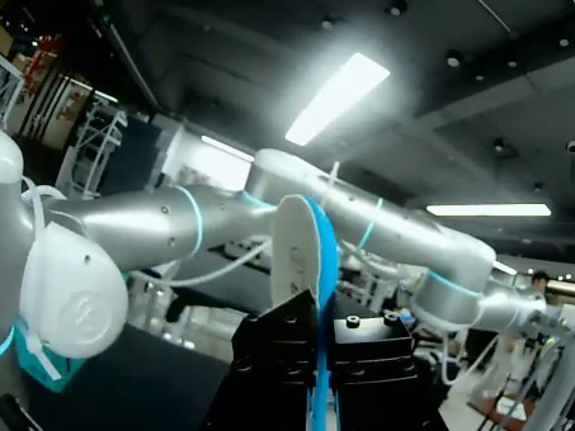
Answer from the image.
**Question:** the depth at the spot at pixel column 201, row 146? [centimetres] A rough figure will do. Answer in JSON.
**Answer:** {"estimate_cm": 452}

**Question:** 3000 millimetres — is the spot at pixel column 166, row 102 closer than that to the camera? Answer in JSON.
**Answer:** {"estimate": false}

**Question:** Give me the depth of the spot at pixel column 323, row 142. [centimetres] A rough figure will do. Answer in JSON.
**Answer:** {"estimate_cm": 383}

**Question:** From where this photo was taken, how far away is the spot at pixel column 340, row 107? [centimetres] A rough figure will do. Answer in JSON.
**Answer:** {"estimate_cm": 207}

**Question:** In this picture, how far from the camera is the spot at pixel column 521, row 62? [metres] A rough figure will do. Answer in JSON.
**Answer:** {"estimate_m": 1.11}

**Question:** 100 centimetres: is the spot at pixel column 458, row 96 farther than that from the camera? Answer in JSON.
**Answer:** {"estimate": true}

